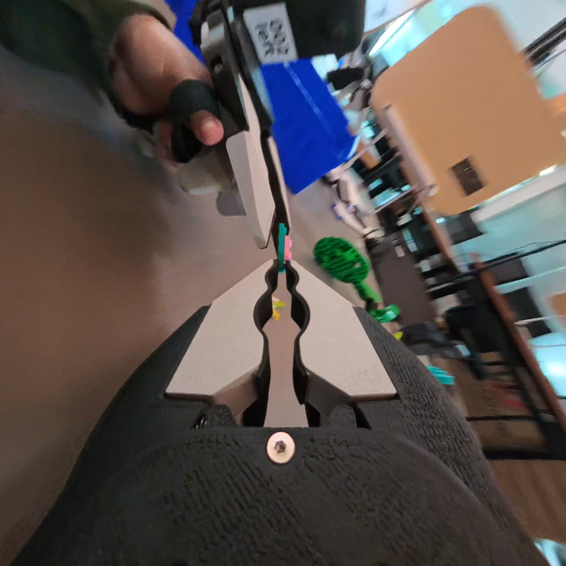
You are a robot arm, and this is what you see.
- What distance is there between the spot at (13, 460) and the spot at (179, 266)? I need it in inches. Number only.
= 5.3
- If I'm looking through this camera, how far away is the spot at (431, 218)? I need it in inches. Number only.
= 64.7
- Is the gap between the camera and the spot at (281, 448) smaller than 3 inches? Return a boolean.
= True
